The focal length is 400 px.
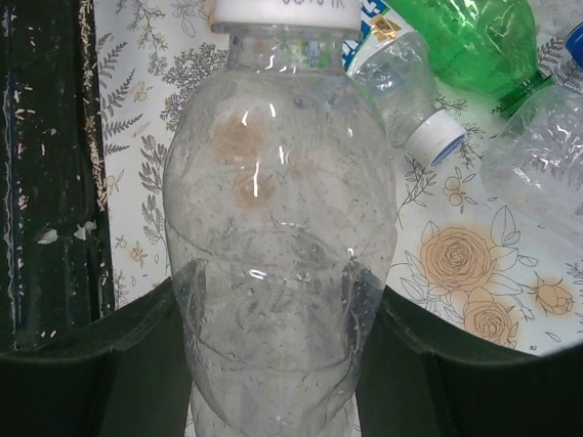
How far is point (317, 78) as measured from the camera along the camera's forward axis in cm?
8.2

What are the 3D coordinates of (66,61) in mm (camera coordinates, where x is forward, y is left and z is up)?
(349, 201, 140)

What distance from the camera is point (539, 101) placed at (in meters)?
0.209

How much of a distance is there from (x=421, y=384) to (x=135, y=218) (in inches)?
10.52

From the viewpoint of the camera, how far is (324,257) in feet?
0.261

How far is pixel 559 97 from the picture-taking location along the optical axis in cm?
21.3

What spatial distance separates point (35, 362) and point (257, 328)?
4.3cm

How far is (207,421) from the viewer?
0.102m

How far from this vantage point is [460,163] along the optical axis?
26.2cm

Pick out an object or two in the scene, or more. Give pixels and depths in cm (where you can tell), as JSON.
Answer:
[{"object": "green bottle", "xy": [462, 20], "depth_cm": 23.2}, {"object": "clear bottle", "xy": [284, 257]}]

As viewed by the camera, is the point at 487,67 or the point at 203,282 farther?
the point at 487,67

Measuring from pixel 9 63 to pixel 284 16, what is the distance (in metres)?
0.389

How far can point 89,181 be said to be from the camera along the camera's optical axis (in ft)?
1.051

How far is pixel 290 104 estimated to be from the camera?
78 millimetres

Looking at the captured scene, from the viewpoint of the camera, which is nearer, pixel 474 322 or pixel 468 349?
pixel 468 349

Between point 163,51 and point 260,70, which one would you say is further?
point 163,51

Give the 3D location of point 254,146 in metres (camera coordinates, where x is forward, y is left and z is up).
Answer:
(0.078, 0.007, 0.014)

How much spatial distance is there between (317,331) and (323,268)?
0.55 inches
